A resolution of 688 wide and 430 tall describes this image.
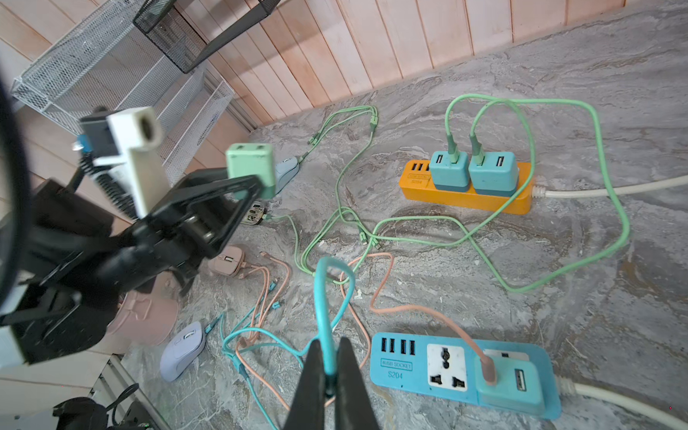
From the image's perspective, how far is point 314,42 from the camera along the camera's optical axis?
23.71 inches

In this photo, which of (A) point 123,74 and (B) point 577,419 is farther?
(A) point 123,74

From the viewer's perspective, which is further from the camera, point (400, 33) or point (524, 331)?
point (400, 33)

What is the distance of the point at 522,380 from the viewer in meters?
0.20

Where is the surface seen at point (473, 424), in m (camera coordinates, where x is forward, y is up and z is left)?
(0.253, -0.181, -0.119)

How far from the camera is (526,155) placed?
1.150 ft

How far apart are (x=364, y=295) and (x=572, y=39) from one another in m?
0.47

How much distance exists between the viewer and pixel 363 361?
328 millimetres

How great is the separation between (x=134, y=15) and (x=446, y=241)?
2.701 feet

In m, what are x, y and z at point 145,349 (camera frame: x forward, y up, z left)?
(0.580, -0.286, 0.453)

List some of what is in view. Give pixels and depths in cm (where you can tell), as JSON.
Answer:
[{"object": "mint green cable", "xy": [578, 259]}, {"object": "orange power strip", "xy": [465, 199], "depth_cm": 34.5}, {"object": "thin teal charging cable", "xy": [324, 300]}, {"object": "peach cable", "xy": [417, 311]}]

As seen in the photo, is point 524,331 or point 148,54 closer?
point 524,331

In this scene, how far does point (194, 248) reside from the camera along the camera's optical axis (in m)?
0.23

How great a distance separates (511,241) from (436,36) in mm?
417

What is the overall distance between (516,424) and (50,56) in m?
0.90

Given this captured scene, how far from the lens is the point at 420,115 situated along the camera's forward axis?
19.33 inches

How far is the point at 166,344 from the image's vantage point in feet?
1.79

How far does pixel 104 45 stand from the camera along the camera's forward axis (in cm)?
54.6
